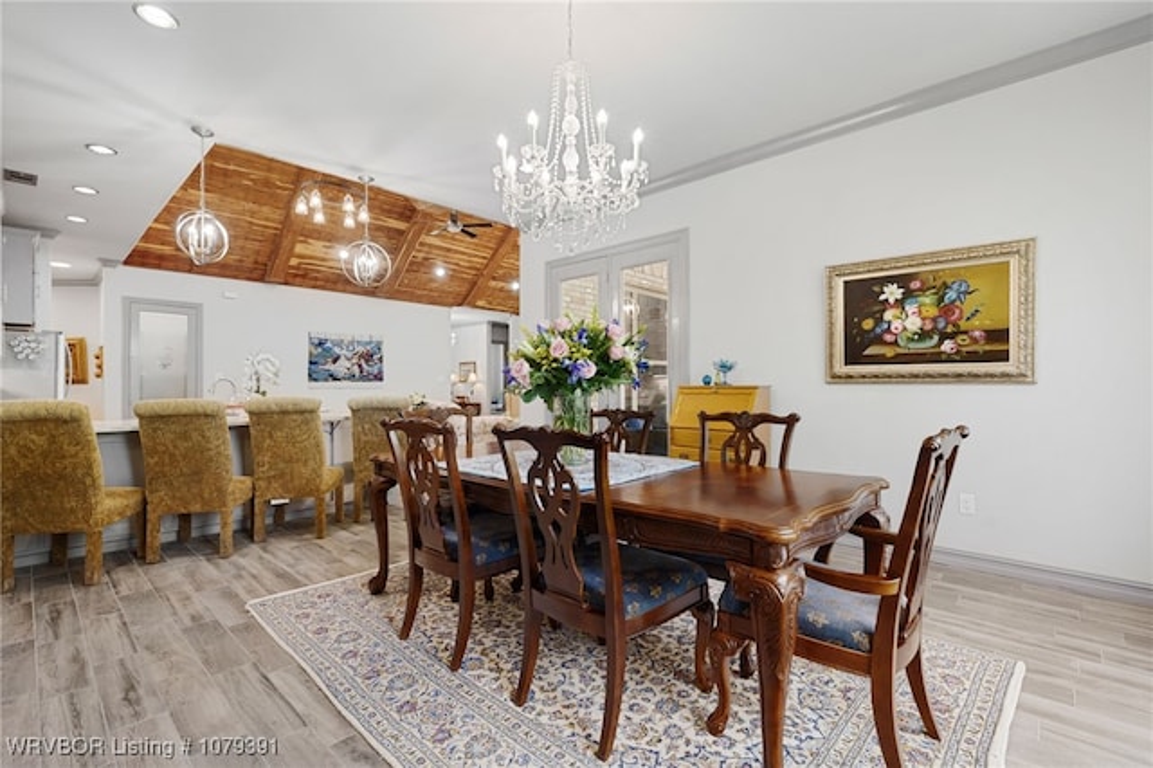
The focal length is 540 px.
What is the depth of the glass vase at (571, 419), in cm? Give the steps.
Edges: (572, 392), (573, 468)
True size: about 33.2 cm
Size in pixels = sqrt((573 - 572)^2 + (468 - 392)^2) = 76 px
Distance from the camera = focal length * true size / size in pixels = 540 * 33.2 / 76 = 235.9 cm
